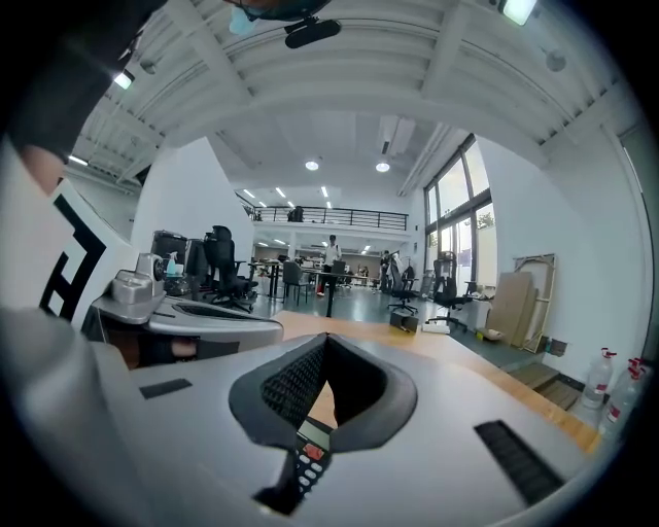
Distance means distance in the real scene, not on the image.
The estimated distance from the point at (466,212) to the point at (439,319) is 9.2 feet.
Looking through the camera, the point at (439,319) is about 7.7 feet away.
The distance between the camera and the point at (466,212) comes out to 10.1 feet.
